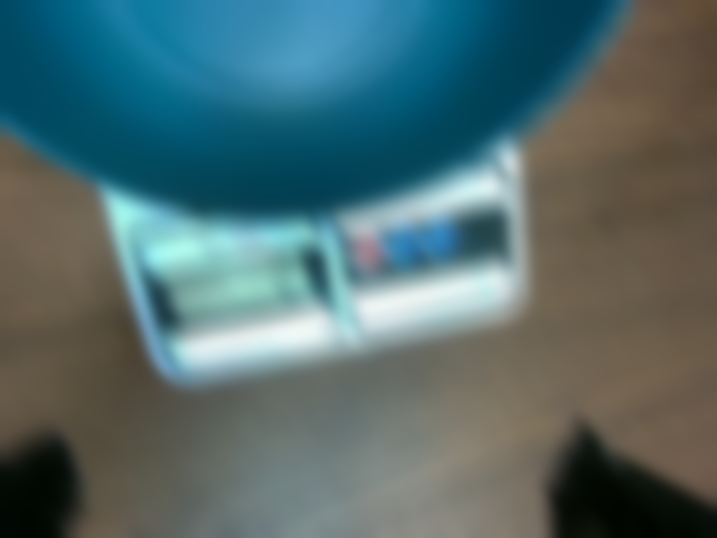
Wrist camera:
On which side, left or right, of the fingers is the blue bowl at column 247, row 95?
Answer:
Left.
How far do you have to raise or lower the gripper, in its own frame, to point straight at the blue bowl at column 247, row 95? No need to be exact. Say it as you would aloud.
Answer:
Up: five centimetres.
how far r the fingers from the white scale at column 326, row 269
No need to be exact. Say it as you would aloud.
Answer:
Eleven centimetres.
